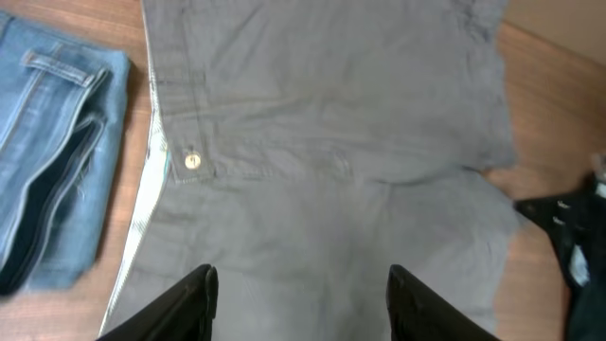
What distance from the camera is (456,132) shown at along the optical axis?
1.482 feet

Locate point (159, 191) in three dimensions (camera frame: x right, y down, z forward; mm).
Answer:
(-145, 21, 307)

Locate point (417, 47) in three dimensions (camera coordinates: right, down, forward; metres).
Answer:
(0.160, -0.175, 0.433)

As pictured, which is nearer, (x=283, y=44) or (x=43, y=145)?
(x=43, y=145)

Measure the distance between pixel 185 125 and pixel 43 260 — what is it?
168mm

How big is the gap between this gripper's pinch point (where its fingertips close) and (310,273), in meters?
0.278

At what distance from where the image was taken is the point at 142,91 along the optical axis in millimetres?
306

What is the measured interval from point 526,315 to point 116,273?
23.05 inches

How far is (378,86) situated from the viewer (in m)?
0.406

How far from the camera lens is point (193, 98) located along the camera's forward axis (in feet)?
1.062

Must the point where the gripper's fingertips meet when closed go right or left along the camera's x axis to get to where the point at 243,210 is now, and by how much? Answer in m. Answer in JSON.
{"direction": "left", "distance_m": 0.065}

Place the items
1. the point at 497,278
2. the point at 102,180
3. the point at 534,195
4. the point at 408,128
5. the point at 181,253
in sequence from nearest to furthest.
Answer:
the point at 102,180
the point at 181,253
the point at 408,128
the point at 497,278
the point at 534,195

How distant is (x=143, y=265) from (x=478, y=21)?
571 millimetres

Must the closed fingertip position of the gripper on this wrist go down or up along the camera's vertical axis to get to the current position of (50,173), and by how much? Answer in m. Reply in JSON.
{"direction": "up", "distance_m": 0.032}

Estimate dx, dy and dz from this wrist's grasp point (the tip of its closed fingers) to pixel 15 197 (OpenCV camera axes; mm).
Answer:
(-217, -14, 135)

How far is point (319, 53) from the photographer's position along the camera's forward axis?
0.378 meters

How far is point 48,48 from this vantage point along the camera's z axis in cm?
24.8

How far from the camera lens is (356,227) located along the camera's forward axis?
384 mm

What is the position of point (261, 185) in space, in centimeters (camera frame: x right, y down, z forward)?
(-4.7, 1.6, 34.4)

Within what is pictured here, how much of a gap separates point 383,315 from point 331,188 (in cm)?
17.9

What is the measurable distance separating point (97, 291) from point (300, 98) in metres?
0.287

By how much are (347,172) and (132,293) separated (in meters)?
0.263

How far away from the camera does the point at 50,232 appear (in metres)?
0.254

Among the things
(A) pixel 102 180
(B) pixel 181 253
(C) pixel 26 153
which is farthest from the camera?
(B) pixel 181 253

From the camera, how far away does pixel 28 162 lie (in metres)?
0.234

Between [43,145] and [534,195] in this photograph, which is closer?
[43,145]

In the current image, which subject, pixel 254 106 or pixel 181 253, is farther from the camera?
pixel 254 106
